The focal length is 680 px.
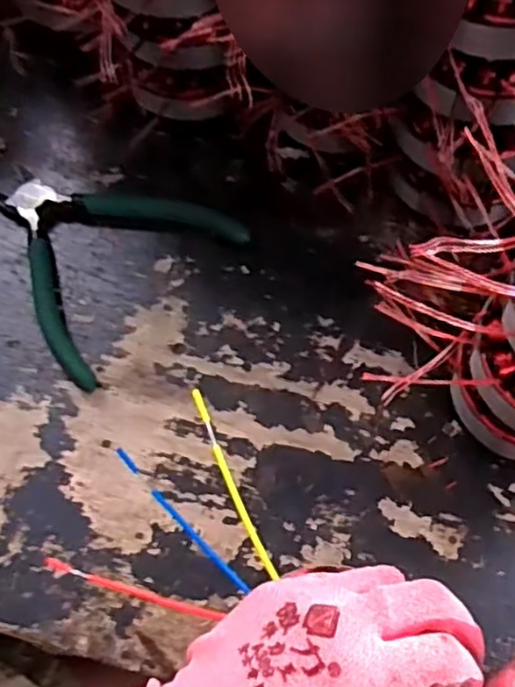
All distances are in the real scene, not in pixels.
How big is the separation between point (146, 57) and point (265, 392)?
0.20 meters

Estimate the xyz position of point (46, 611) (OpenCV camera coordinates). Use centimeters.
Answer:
(-10.0, 12.9, 32.3)

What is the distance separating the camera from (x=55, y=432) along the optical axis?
0.37m

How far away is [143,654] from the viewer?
31.1 centimetres

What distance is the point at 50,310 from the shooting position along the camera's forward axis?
15.89 inches

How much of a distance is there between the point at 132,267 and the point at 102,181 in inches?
2.52

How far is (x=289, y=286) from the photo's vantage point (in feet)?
1.34

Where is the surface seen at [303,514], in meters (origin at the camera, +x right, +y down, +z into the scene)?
(0.024, 0.089, 0.339)

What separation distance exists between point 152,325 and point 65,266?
0.07m

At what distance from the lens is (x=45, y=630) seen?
31.9 centimetres

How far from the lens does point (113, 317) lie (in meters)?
0.41

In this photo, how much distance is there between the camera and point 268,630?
0.24 meters

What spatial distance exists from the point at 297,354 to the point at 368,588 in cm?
16.2

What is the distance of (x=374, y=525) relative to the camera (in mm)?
333

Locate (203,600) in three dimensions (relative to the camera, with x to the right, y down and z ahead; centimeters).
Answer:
(-2.6, 12.7, 32.3)

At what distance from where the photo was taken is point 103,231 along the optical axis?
43.4 cm
